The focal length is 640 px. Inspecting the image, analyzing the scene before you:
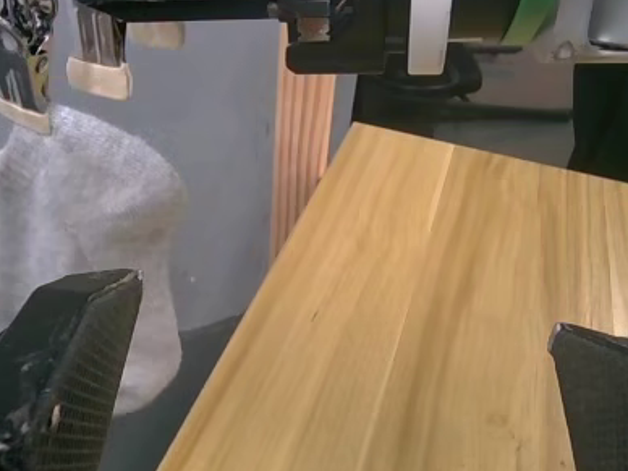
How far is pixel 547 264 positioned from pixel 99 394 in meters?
0.43

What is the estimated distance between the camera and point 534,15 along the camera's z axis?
0.549ft

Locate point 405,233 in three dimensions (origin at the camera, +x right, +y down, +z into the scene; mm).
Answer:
(72, -1, 502)

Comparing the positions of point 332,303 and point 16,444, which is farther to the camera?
point 332,303

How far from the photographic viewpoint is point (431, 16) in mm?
166

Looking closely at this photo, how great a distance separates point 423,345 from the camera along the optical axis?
0.41 m

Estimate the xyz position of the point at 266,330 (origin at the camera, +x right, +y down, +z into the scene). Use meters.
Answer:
(-0.032, 0.065, 0.426)

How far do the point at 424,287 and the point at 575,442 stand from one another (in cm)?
35.6

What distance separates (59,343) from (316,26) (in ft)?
0.40

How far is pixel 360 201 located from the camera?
0.54 m

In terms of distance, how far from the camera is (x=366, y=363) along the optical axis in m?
0.40

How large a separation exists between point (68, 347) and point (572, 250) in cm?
45.5

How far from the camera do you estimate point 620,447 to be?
3.30 inches

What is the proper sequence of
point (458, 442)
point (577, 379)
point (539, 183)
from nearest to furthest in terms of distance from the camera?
point (577, 379) < point (458, 442) < point (539, 183)

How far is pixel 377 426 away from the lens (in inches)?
14.33

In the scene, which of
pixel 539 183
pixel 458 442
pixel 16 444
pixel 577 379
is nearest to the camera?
pixel 16 444

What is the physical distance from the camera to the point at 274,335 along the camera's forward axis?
0.42 meters

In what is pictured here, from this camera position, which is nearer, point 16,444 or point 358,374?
point 16,444

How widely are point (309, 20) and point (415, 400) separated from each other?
0.882ft

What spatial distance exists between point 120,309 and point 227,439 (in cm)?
29.2

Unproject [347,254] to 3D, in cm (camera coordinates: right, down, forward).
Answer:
(2.5, 1.5, 48.3)

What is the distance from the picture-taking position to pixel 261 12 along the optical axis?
0.553ft

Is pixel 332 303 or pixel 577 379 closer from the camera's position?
pixel 577 379
